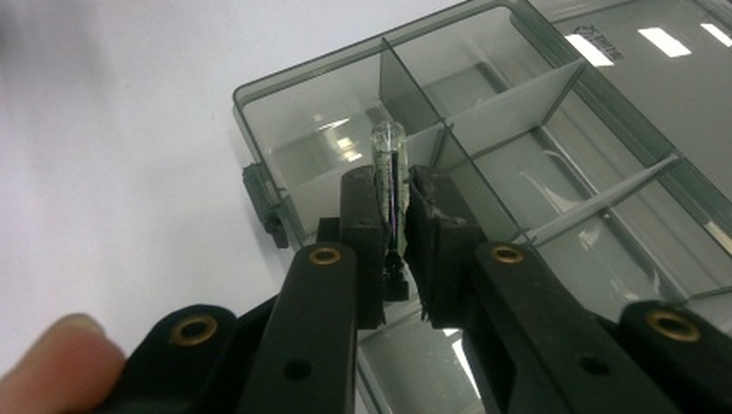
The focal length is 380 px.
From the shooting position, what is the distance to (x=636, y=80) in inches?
7.60

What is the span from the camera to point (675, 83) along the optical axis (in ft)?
0.630

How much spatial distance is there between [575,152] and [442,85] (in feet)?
0.235

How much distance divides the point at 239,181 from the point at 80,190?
0.074 metres

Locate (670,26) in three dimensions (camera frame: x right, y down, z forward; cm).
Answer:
(17.0, -10.1, 20.8)

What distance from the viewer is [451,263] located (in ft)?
0.263

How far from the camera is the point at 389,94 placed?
169 mm

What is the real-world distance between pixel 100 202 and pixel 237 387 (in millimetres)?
152

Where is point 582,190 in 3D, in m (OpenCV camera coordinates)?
(0.098, -0.007, 0.169)

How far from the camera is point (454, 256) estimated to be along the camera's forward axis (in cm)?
8.0

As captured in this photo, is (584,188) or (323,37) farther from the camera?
(323,37)

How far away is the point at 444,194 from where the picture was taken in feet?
0.302

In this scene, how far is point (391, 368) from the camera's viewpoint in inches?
5.53

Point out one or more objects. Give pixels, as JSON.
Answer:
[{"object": "small clear tube", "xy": [387, 176]}]

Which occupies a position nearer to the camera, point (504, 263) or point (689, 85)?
point (504, 263)

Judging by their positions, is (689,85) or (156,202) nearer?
(156,202)

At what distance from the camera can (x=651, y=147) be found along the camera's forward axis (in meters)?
0.135

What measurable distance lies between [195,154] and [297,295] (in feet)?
0.465
